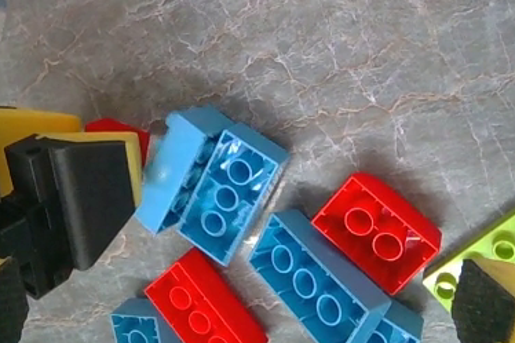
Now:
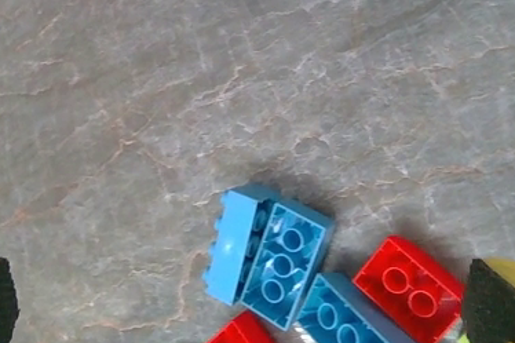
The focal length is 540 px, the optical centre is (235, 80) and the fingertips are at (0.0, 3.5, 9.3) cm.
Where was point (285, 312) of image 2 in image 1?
[226, 245]
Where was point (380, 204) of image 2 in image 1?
[343, 135]
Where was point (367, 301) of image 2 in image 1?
[326, 243]
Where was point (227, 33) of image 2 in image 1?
out of view
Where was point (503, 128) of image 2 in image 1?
[489, 50]
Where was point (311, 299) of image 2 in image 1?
[264, 239]
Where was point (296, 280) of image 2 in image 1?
[241, 213]
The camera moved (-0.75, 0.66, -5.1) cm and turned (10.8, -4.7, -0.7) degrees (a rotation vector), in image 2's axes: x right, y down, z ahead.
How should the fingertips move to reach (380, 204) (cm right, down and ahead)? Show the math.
In image 1: (343, 135)
Lens distortion: small
Corrected for the turn = (343, 135) rotated by (-10.8, 4.7, 0.7) degrees = (394, 245)
Shift in y = 245 - 204 = 41 px
Pixels from centre = 245 - 80 = 165 px
Depth = (focal length * move down - pixels from centre * move ahead) / shift = (540 * 0.66 - 165 * (-5.1)) / 41 = (356.4 - (-841.5)) / 41 = 1197.9 / 41 = 29.2 cm
Right of the camera = (x - centre x) * depth / focal length = (380 - 235) * 29.2 / 540 = 7.8 cm
Down from the camera = (y - centre y) * depth / focal length = (204 - 80) * 29.2 / 540 = 6.7 cm
From the fingertips = (right, down, depth) - fingertips = (7.8, 6.7, 29.2) - (0.0, 3.5, 9.3) = (7.8, 3.2, 19.9) cm
Between the fingers? no
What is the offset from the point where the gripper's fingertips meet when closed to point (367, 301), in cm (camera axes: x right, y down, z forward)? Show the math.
In image 1: (326, 243)
Lens distortion: small
Corrected for the turn = (326, 243) rotated by (-10.8, 4.7, 0.7) degrees = (379, 368)
Shift in y = 368 - 301 = 67 px
Pixels from centre = 368 - 80 = 288 px
Depth = (focal length * move down - pixels from centre * move ahead) / shift = (540 * 0.66 - 288 * (-5.1)) / 67 = (356.4 - (-1468.8)) / 67 = 1825.2 / 67 = 27.2 cm
Right of the camera = (x - centre x) * depth / focal length = (367 - 235) * 27.2 / 540 = 6.6 cm
Down from the camera = (y - centre y) * depth / focal length = (301 - 80) * 27.2 / 540 = 11.1 cm
From the fingertips = (right, down, depth) - fingertips = (6.6, 11.1, 27.2) - (0.0, 3.5, 9.3) = (6.6, 7.6, 17.9) cm
Between the fingers? no
